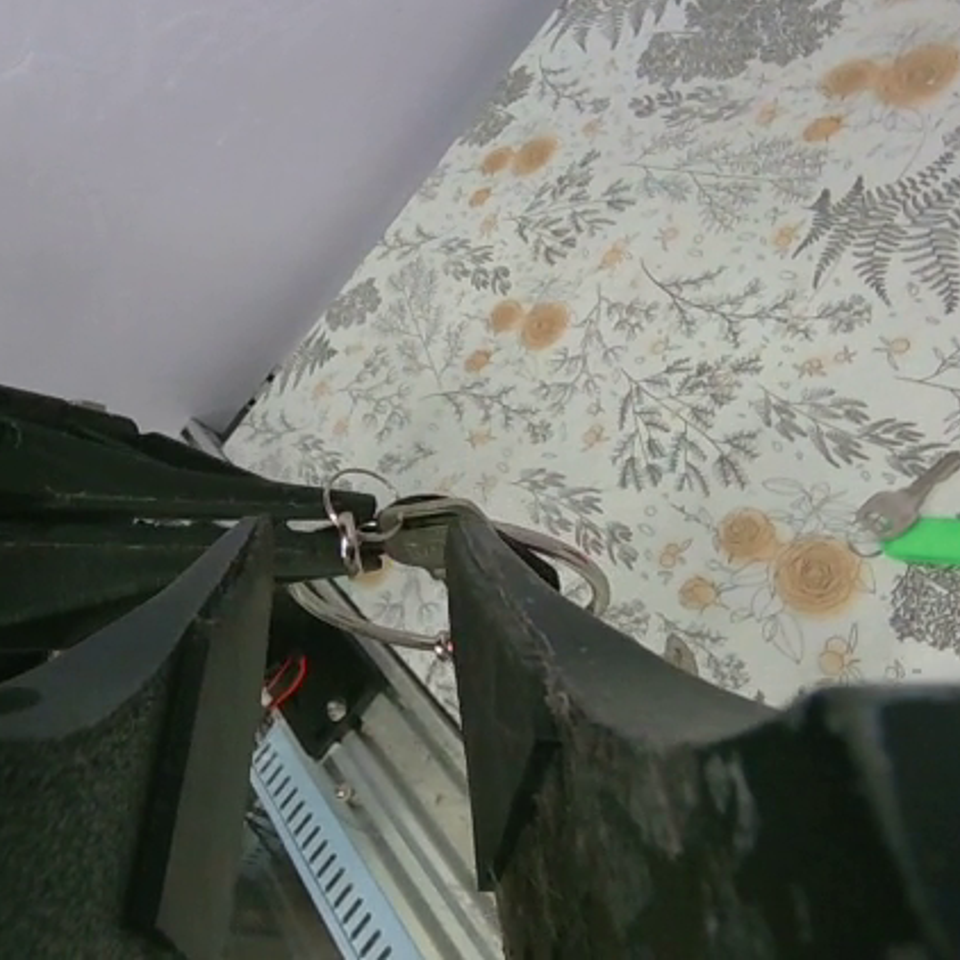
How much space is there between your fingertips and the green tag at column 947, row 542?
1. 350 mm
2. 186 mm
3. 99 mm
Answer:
1. 350 mm
